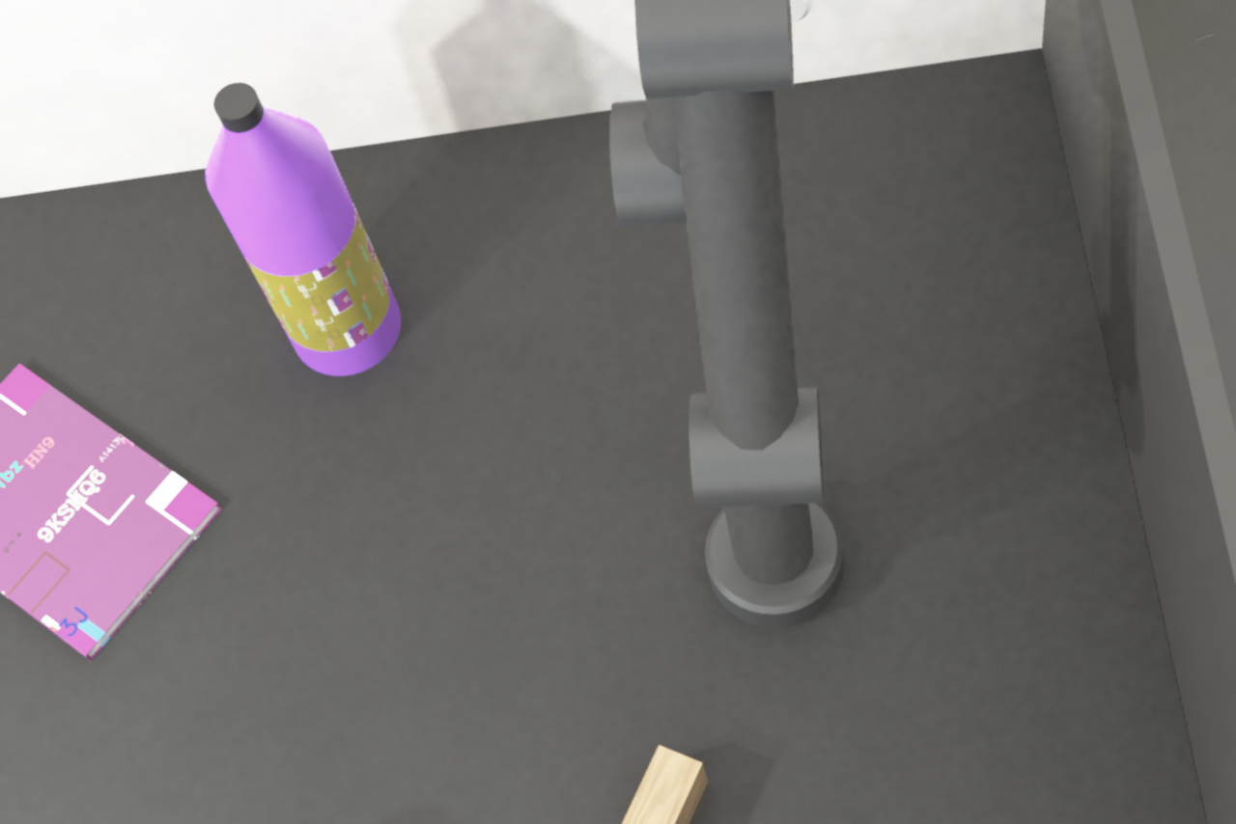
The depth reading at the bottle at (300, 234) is 1.5 metres.
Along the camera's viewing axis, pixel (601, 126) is 1.8 metres out.
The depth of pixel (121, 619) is 1.6 metres.
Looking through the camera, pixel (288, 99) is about 1.7 metres away.
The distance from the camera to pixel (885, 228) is 1.7 metres.
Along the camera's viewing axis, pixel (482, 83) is 1.7 metres out.
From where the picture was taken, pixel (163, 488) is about 1.7 metres away.
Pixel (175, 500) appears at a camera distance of 1.7 metres.
